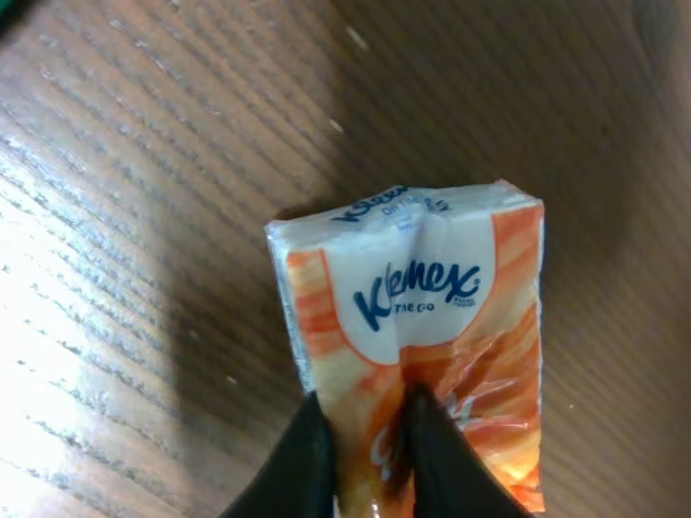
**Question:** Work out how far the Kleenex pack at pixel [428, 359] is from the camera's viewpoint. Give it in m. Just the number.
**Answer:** 0.085

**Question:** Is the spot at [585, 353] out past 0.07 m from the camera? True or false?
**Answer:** true

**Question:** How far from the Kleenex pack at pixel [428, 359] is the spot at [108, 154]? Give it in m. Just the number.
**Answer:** 0.069

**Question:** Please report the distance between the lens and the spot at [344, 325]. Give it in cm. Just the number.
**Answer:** 7.4

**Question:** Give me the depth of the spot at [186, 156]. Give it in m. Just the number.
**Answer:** 0.089

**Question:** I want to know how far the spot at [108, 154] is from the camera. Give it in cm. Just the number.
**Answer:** 8.5

